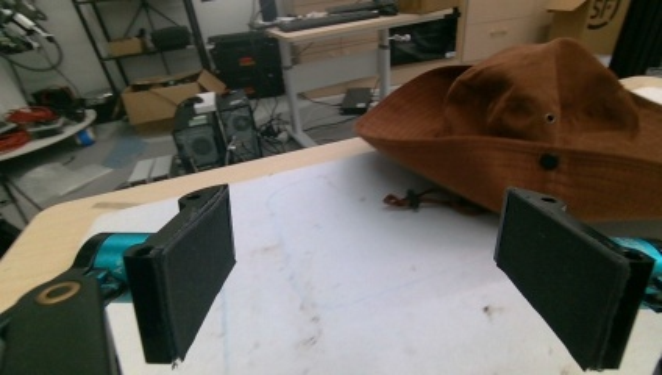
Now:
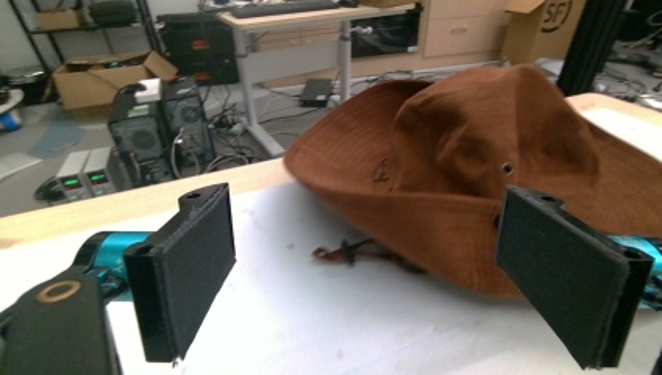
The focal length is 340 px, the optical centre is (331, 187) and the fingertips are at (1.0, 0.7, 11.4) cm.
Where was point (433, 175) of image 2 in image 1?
[484, 133]
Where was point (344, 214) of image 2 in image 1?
[412, 163]
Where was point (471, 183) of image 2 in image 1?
[519, 133]
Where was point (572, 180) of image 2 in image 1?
[612, 135]
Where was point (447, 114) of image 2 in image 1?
[495, 82]
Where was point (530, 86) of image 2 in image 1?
[569, 55]
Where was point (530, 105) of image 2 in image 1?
[569, 71]
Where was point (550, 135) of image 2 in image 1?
[589, 97]
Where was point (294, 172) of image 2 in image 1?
[364, 138]
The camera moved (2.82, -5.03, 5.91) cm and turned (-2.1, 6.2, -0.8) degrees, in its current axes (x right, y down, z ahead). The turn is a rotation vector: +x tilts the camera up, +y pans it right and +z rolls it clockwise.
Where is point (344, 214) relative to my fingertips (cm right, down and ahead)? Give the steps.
In image 1: (412, 163)
Lens distortion: small
Without the rotation = (412, 163) rotated by (2.1, -6.2, 0.8) degrees = (375, 152)
Shift in y = 152 - 214 = -62 px
Pixels from centre = 152 - 187 = -35 px
Depth = (focal length × move down - pixels from centre × move ahead) / shift = (340 × (-5.03) - (-35) × 5.91) / (-62) = (-1710.2 - (-206.85)) / (-62) = -1503.35 / (-62) = 24.2 cm
Right of the camera = (x - centre x) × depth / focal length = (344 - 331) × 24.2 / 340 = 0.9 cm
Down from the camera = (y - centre y) × depth / focal length = (214 - 187) × 24.2 / 340 = 1.9 cm
Offset = (right, down, depth) - fingertips = (0.9, 1.9, 24.2) - (1.0, 0.7, 11.4) = (-0.1, 1.2, 12.8) cm
If I closed now, would that point be between the fingertips? no
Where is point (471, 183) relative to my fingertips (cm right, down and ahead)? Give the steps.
In image 1: (519, 133)
Lens distortion: small
Without the rotation = (519, 133) rotated by (2.1, -6.2, 0.8) degrees = (475, 126)
Shift in y = 126 - 183 = -57 px
Pixels from centre = 126 - 187 = -61 px
Depth = (focal length × move down - pixels from centre × move ahead) / shift = (340 × (-5.03) - (-61) × 5.91) / (-57) = (-1710.2 - (-360.51)) / (-57) = -1349.69 / (-57) = 23.7 cm
Right of the camera = (x - centre x) × depth / focal length = (471 - 331) × 23.7 / 340 = 9.8 cm
Down from the camera = (y - centre y) × depth / focal length = (183 - 187) × 23.7 / 340 = -0.3 cm
Offset = (right, down, depth) - fingertips = (9.8, -0.3, 23.7) - (1.0, 0.7, 11.4) = (8.8, -1.0, 12.3) cm
If I closed now, would that point be between the fingertips? no
